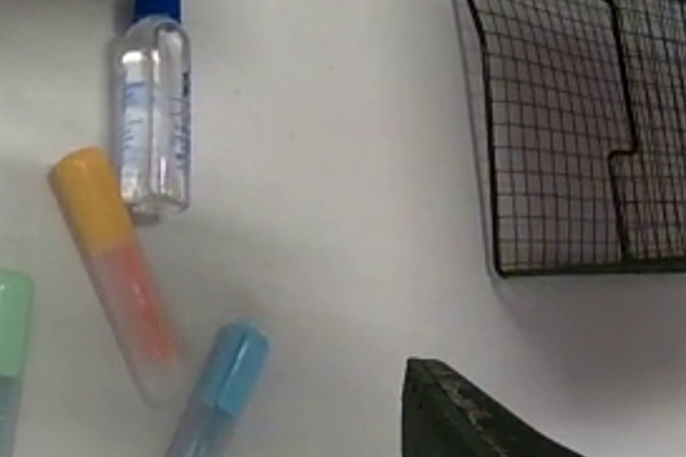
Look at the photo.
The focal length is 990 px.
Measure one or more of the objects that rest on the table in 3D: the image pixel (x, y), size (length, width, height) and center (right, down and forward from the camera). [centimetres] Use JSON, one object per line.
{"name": "orange capped tube", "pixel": [84, 182], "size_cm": [11.8, 2.4, 1.6], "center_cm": [-10.0, 2.3, 43.7]}

